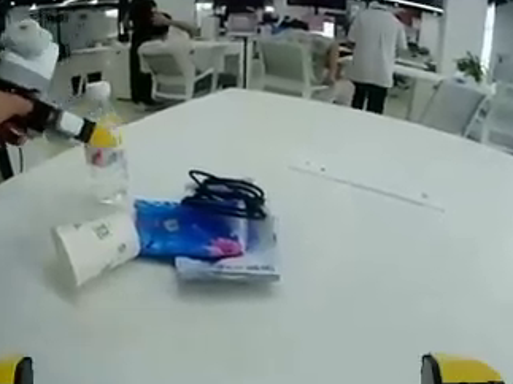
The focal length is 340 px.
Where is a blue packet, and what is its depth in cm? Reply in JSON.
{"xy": [173, 230], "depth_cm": 39.2}
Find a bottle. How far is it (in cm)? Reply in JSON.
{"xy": [105, 153], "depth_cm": 43.5}
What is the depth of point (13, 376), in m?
0.078
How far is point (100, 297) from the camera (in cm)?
32.2
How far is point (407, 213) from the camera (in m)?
0.476
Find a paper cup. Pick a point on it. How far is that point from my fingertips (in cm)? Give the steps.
Where the fingertips would meet: pixel (254, 352), depth ≈ 12.8 cm
Paper cup: pixel (96, 246), depth ≈ 32.0 cm
Forward = object depth - fingertip depth = 32.0 - 12.8 = 19.2 cm
Right of the fingertips ≈ -14.2 cm
Down from the fingertips ≈ -2.4 cm
Distance = √(forward² + right² + down²) = √(19.2² + (-14.2)² + (-2.4)²) = 24.0 cm
